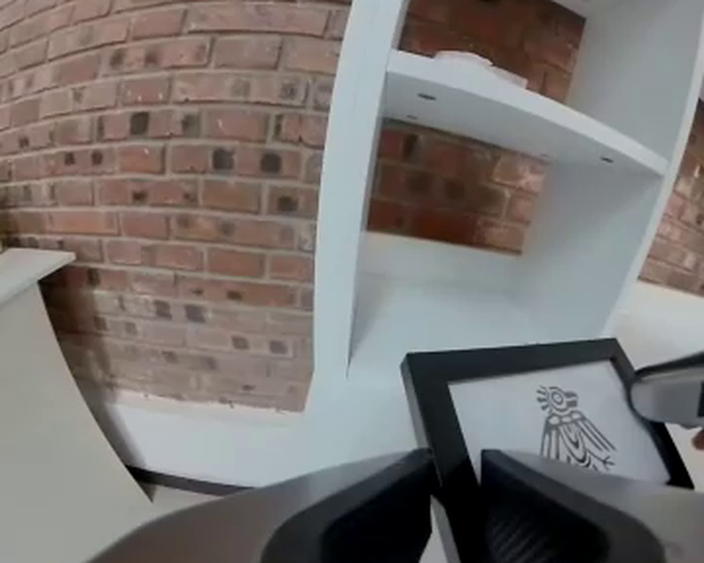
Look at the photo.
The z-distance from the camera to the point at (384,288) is 17 inches.
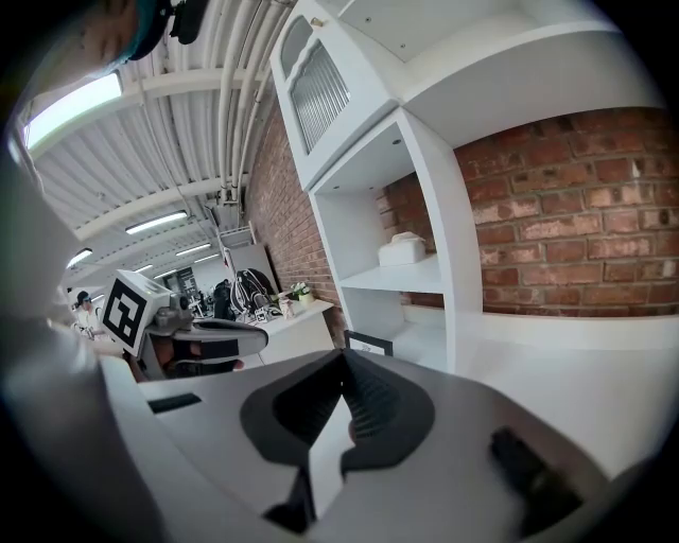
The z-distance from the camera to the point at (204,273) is 145 inches.
